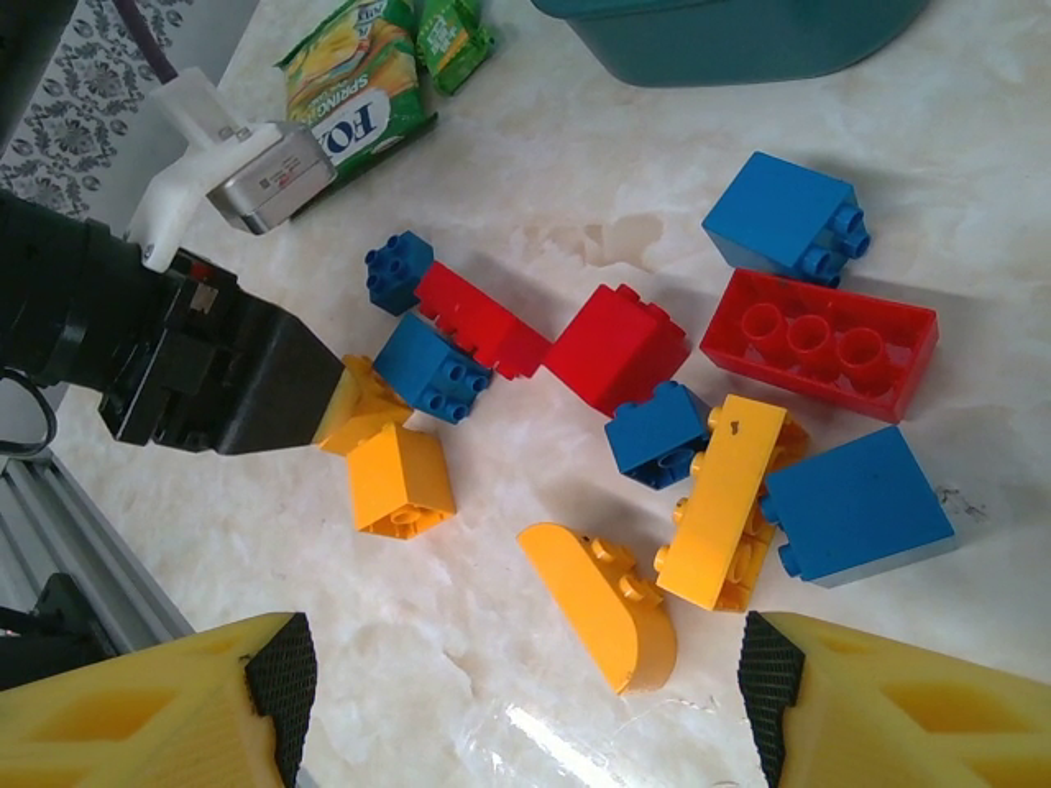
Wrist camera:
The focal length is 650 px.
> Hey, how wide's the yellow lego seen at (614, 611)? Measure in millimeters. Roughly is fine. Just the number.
27
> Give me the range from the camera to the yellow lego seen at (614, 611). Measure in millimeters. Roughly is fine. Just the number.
202
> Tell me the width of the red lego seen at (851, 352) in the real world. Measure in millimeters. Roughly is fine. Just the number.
33
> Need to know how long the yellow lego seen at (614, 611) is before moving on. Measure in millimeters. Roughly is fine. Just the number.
59
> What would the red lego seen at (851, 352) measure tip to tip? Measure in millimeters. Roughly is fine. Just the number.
65
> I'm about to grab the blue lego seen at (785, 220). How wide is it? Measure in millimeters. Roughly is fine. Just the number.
35
